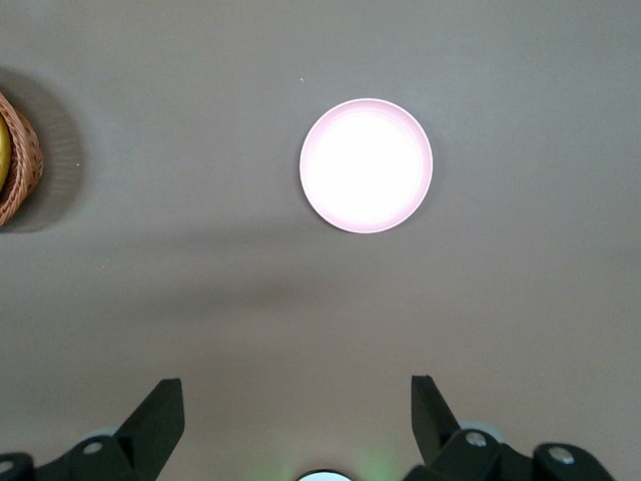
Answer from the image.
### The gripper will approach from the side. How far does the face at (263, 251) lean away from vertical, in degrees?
90

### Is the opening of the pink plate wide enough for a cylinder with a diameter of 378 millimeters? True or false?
False

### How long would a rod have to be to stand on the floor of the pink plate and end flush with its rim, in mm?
12

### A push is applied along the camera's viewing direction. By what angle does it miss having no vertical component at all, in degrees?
79

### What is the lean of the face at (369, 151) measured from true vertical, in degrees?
90

